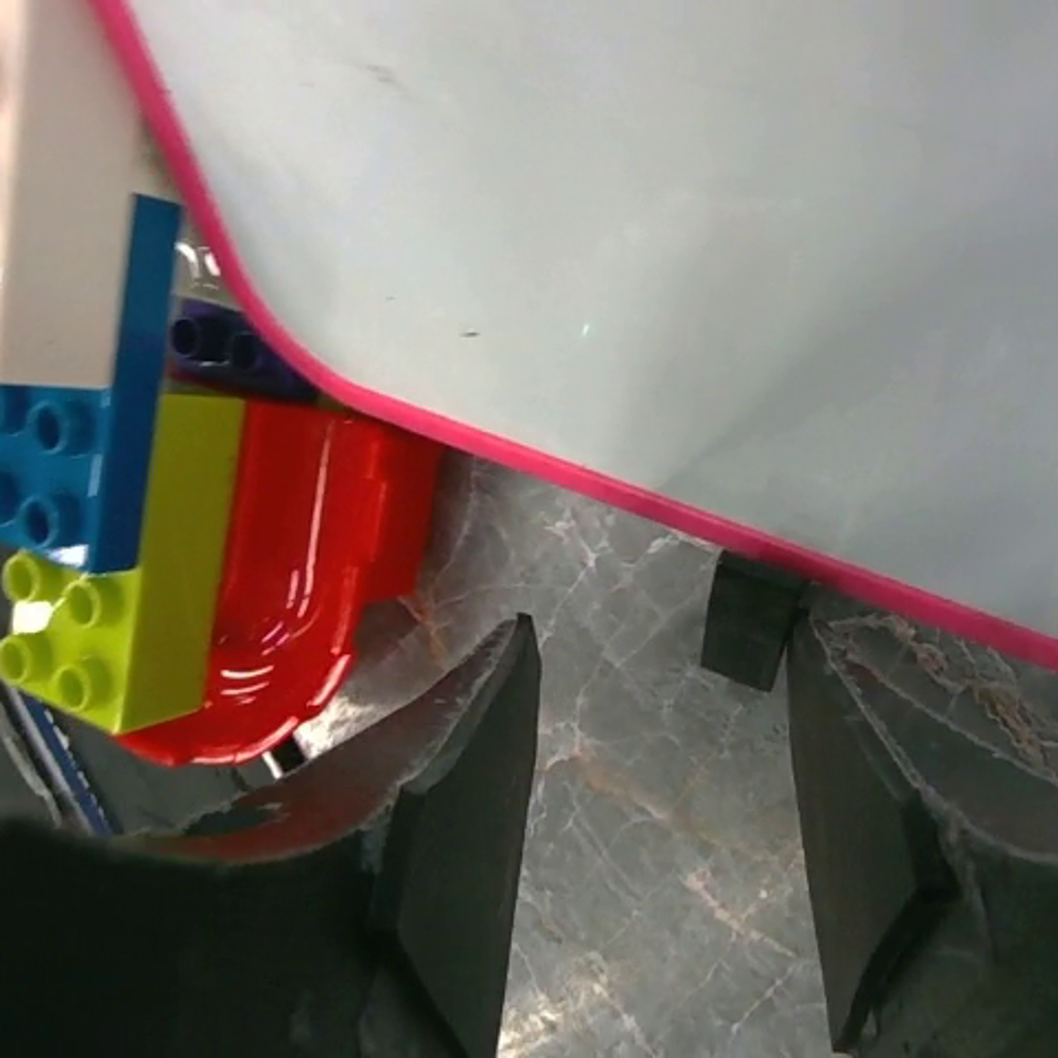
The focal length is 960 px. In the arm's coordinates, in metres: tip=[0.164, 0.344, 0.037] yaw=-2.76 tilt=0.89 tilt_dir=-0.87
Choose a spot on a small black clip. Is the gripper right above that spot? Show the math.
Small black clip: pixel (754, 620)
Going straight down, the gripper lands at: (694, 626)
Offset right in the image ≈ 0.012 m
Offset up in the image ≈ 0.002 m
Image right, in the arm's axes = (cos(yaw), sin(yaw)) = (cos(-2.76), sin(-2.76)) = (-0.928, -0.372)
Image up, in the arm's axes = (-sin(yaw), cos(yaw)) = (0.372, -0.928)
Move = offset right × image right + offset up × image up = 0.012 × (-0.928, -0.372) + 0.002 × (0.372, -0.928) = (-0.010, -0.006) m
Target = tip + move = (0.164, 0.344) + (-0.010, -0.006) = (0.154, 0.338) m
Length of the move = √((-0.010)² + (-0.006)²) = 0.012 m
Lined up (within 0.02 m)? 0.012 < 0.02, so yes
